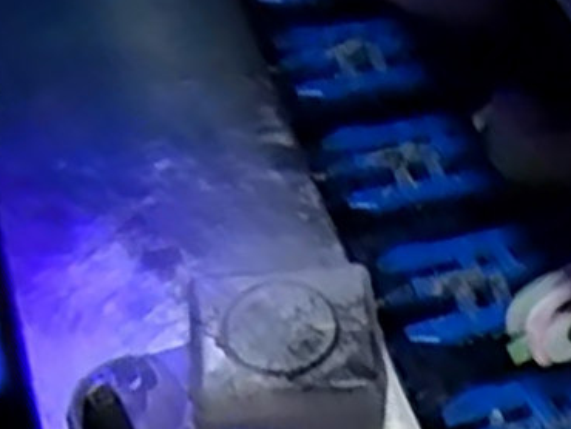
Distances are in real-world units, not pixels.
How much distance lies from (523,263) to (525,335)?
0.123 meters

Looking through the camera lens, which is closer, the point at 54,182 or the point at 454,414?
the point at 454,414

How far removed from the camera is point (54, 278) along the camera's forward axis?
0.803 meters

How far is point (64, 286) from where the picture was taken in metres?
0.790

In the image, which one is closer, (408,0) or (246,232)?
(246,232)

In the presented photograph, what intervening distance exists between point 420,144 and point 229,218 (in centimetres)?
19.0

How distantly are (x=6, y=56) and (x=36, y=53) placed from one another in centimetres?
3.1

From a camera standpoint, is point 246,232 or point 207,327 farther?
point 246,232

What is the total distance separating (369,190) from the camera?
89.0cm

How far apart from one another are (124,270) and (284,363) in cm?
22.2

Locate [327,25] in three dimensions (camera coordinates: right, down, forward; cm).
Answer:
(4.2, -18.1, 104.4)

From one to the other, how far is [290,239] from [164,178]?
116 millimetres

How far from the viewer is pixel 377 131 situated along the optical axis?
929mm

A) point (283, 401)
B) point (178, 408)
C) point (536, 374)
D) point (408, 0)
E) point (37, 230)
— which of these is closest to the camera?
point (283, 401)

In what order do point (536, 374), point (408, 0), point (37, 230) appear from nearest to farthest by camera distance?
point (536, 374) → point (37, 230) → point (408, 0)

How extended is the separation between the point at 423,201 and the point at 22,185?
0.329m

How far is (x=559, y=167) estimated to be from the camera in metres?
0.879

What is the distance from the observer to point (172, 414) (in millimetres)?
680

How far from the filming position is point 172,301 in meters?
0.775

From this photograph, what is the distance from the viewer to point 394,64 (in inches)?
39.43

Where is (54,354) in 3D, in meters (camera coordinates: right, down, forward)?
(-0.158, 0.096, 0.749)

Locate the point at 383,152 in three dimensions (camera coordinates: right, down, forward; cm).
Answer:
(8.3, -5.3, 90.8)

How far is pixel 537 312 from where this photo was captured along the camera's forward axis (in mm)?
753
